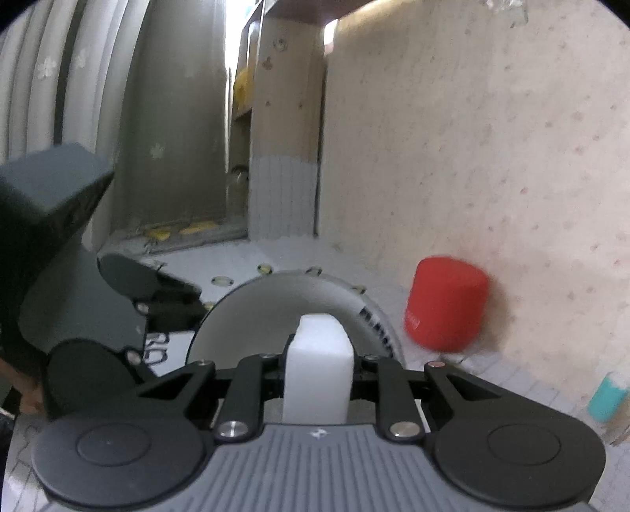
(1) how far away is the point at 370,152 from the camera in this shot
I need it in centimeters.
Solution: 40 centimeters
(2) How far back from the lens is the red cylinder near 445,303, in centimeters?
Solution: 24 centimeters
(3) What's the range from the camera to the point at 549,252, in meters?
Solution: 0.19 meters
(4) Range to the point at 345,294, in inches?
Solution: 6 inches
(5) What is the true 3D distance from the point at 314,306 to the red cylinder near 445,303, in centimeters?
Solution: 15 centimeters
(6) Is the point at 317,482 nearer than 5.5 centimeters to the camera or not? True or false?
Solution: true
